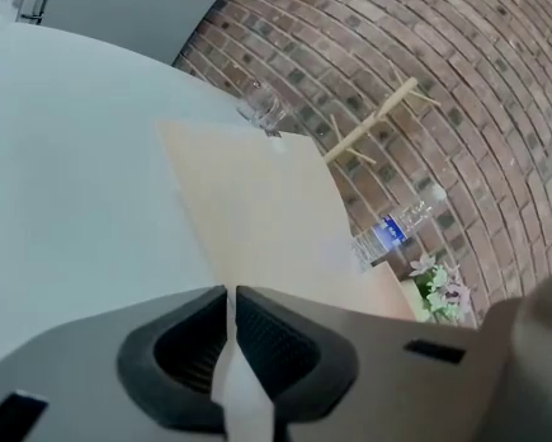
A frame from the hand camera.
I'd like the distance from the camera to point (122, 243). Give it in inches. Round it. 4 in.
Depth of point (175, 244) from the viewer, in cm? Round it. Close to 13 cm.
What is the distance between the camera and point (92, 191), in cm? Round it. Looks like 9 cm.
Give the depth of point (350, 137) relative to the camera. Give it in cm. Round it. About 39 cm from the camera.
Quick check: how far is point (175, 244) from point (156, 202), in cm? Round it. I get 4 cm.
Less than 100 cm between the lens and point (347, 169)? yes
